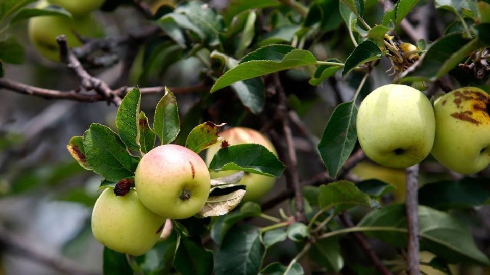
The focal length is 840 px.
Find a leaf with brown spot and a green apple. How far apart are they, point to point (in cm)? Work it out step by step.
Leaf with brown spot: pixel (221, 204), depth ≈ 68.5 cm
Green apple: pixel (395, 126), depth ≈ 63.9 cm
Offset in the image plane ≈ 14.8 cm
Depth offset = 68.5 - 63.9 = 4.6 cm
Distance = √(offset in the image plane² + depth offset²) = √(14.8² + 4.6²) = 15.5 cm
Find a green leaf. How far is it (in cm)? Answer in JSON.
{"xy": [265, 64], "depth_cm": 68.5}
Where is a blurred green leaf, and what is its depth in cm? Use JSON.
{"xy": [247, 160], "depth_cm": 71.7}
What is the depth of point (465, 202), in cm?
84.9
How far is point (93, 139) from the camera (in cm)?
67.6
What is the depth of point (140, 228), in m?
0.666
